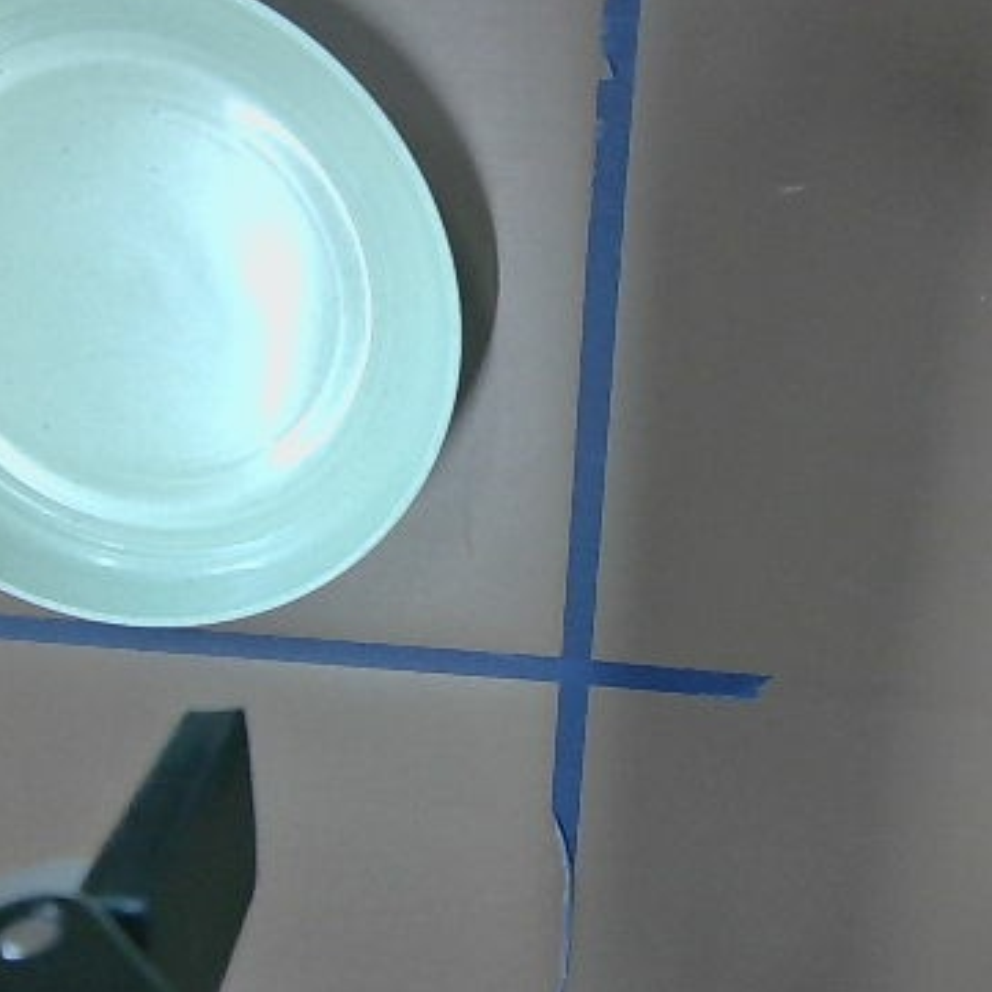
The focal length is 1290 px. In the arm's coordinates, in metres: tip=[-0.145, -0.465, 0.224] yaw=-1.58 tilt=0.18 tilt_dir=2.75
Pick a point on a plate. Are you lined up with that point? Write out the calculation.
Plate: at (114, 281)
Going straight down, the gripper lands at: (647, 275)
Error right in the picture ≈ -0.156 m
Error up in the picture ≈ -0.001 m
Picture right, in the arm's axes = (cos(yaw), sin(yaw)) = (cos(-1.58), sin(-1.58)) = (-0.009, -1.000)
Picture up, in the arm's axes = (-sin(yaw), cos(yaw)) = (1.000, -0.009)
Move = error right · picture right + error up · picture up = -0.156 · (-0.009, -1.000) + (-0.001) · (1.000, -0.009) = (0.000, 0.156) m
New position = tip + move = (-0.145, -0.465) + (0.000, 0.156) = (-0.145, -0.309) m
Length of the move = √(0.000² + 0.156²) = 0.156 m
Lined up (within 0.02 m)? 0.156 ≥ 0.02, so no
